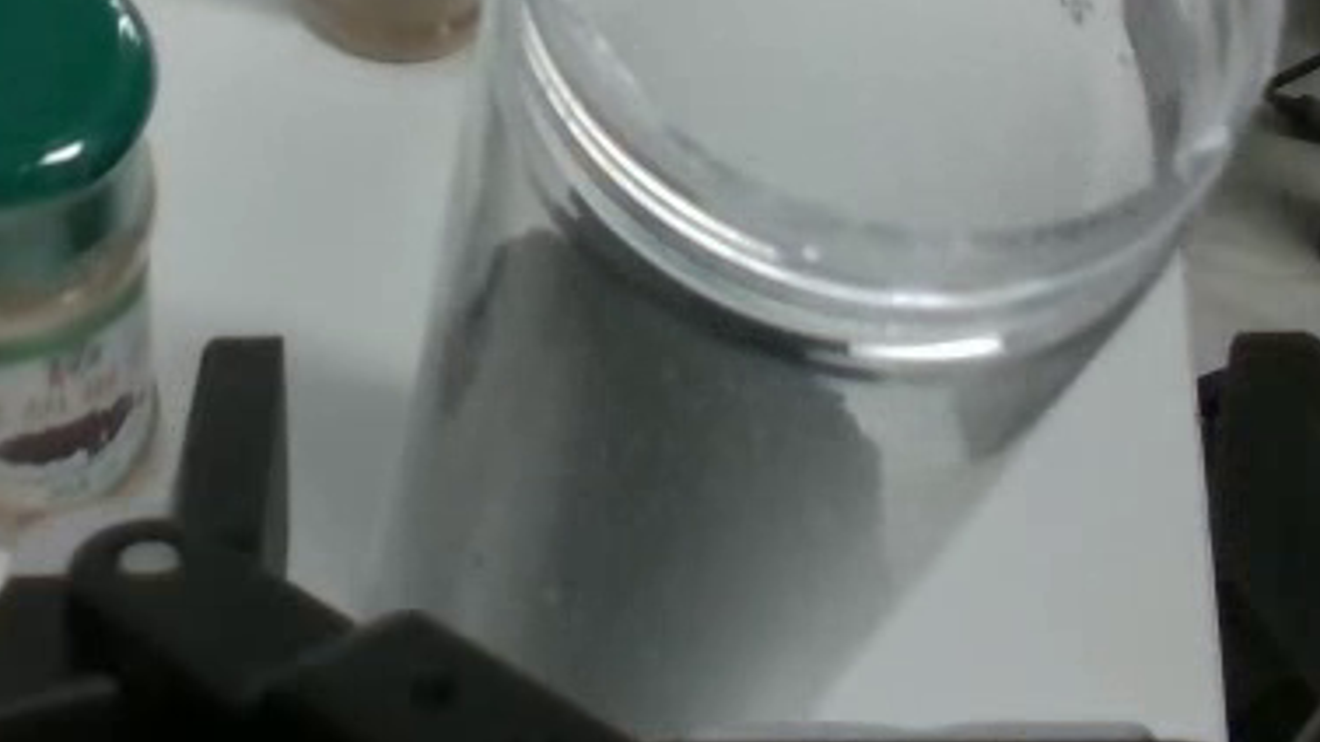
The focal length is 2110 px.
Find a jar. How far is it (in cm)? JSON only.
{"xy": [800, 271], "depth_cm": 16.2}
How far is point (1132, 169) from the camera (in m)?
0.166
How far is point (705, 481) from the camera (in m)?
0.195
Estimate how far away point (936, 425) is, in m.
0.184
